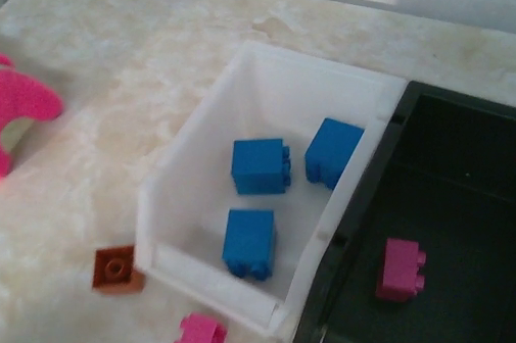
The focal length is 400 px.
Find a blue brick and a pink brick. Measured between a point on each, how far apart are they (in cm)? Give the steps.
Blue brick: pixel (330, 151), depth: about 29.5 cm
Pink brick: pixel (401, 282), depth: about 24.3 cm
Offset across the image: about 9.3 cm
Depth offset = 29.5 - 24.3 = 5.2 cm
Total distance = sqrt(offset across the image^2 + depth offset^2) = sqrt(9.3^2 + 5.2^2) = 10.7 cm
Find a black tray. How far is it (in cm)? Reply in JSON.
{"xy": [462, 180], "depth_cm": 29.6}
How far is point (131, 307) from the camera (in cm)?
30.2
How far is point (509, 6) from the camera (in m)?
0.356
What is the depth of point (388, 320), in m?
0.265
